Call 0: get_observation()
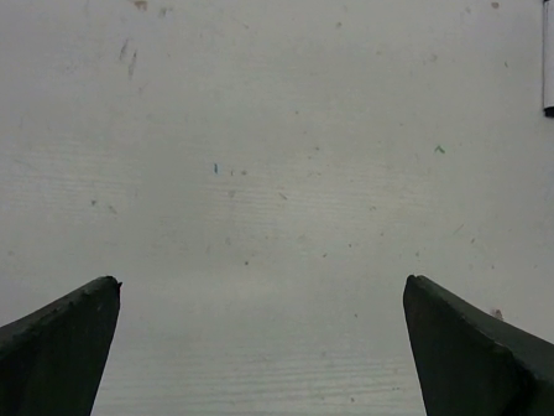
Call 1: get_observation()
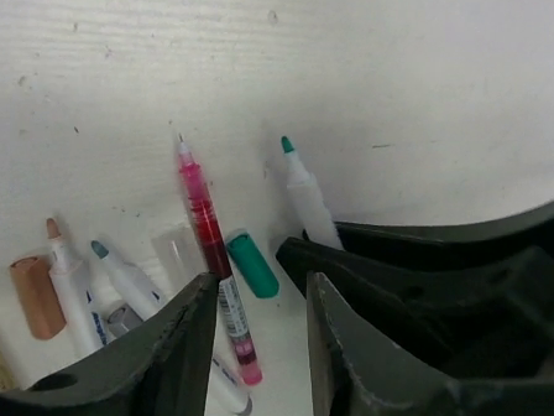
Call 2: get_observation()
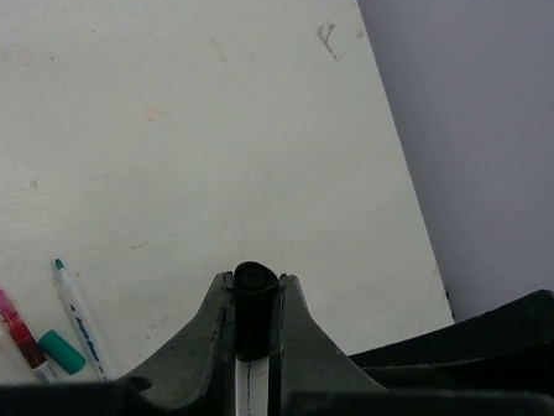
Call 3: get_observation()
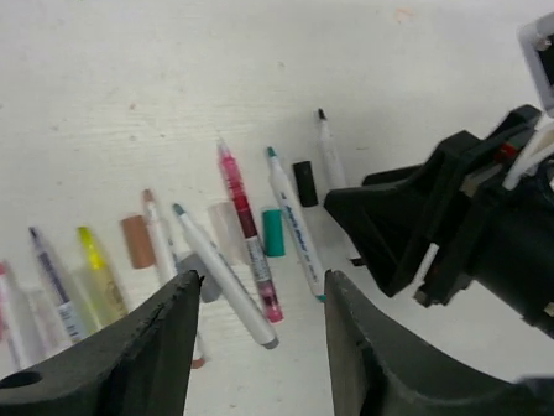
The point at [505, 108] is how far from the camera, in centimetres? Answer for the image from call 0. approximately 35.3 cm
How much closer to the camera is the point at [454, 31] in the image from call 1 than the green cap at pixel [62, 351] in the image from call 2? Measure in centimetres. 6.1 cm
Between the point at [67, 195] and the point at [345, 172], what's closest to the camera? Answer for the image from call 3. the point at [67, 195]
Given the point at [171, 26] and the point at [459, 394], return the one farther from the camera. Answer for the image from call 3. the point at [171, 26]
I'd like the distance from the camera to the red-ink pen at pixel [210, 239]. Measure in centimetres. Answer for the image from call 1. approximately 20.8 cm
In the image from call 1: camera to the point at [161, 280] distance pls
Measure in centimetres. approximately 21.0 cm
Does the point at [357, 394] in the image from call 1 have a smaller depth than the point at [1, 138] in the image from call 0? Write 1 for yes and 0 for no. 1
